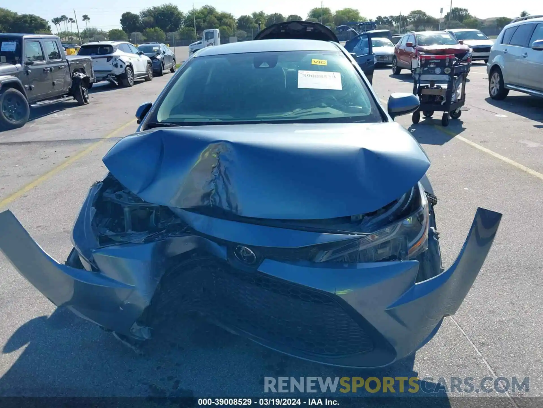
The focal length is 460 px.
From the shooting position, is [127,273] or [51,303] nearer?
[127,273]

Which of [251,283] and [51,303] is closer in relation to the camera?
[251,283]

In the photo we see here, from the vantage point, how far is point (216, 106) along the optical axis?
3459mm

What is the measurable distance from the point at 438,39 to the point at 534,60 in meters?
7.79

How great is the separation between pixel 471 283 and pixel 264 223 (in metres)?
1.03

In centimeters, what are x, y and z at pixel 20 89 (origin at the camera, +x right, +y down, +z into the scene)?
(-566, -257, 1030)

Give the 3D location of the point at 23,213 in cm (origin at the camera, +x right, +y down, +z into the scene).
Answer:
(-279, 11, 514)

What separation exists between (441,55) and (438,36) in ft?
30.1

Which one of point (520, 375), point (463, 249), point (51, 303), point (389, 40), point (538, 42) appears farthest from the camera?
point (389, 40)

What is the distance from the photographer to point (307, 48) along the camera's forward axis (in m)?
3.97

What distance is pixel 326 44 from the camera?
166 inches

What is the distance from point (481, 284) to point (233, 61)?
266cm

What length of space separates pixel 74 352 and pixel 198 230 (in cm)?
128

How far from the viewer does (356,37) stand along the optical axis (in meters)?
14.0

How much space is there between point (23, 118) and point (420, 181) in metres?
10.2

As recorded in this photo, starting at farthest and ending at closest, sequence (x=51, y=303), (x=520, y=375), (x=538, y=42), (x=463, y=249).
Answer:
(x=538, y=42), (x=51, y=303), (x=520, y=375), (x=463, y=249)

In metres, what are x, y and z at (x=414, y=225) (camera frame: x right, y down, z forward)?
(0.74, 0.11, 2.36)

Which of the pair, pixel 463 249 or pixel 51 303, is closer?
pixel 463 249

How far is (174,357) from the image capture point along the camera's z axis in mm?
2732

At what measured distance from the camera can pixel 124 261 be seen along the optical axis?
2172 mm

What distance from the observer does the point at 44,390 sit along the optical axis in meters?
2.50

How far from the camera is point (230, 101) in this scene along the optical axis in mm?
3482

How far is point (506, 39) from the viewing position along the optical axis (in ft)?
36.1
